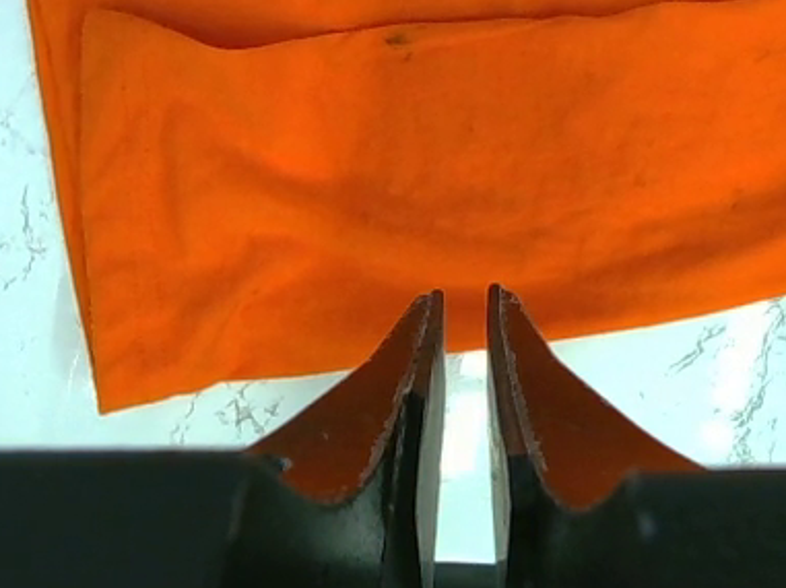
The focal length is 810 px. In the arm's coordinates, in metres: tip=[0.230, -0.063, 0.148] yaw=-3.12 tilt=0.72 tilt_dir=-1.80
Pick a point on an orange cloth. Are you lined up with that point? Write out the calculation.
Orange cloth: pixel (669, 15)
Spot straight below the gripper: (383, 193)
Gap right in the image ≈ 0.102 m
Gap up in the image ≈ 0.061 m
Image right, in the arm's axes = (cos(yaw), sin(yaw)) = (cos(-3.12), sin(-3.12)) = (-1.000, -0.022)
Image up, in the arm's axes = (-sin(yaw), cos(yaw)) = (0.022, -1.000)
Move = gap right × image right + gap up × image up = 0.102 × (-1.000, -0.022) + 0.061 × (0.022, -1.000) = (-0.101, -0.063) m
New position = tip + move = (0.230, -0.063) + (-0.101, -0.063) = (0.129, -0.126) m
Distance to move = √((-0.101)² + (-0.063)²) = 0.119 m
Lined up (within 0.02 m)? 0.119 ≥ 0.02, so no
